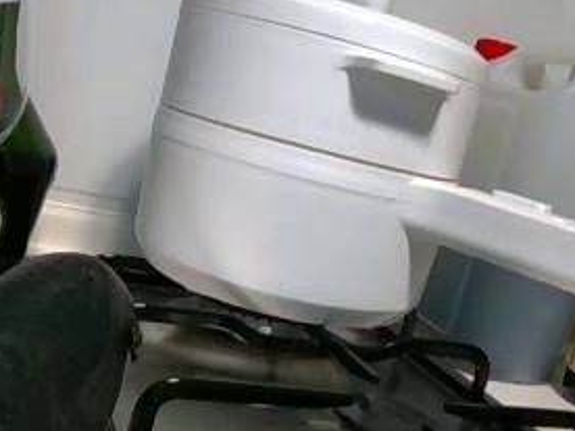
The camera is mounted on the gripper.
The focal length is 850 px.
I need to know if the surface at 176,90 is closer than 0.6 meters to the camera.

yep

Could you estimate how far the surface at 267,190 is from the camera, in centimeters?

44.2 centimeters

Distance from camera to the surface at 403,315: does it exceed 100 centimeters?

nope

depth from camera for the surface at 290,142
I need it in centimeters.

44.0 centimeters

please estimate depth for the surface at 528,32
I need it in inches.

29.4 inches

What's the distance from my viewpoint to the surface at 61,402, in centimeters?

7.7 centimeters

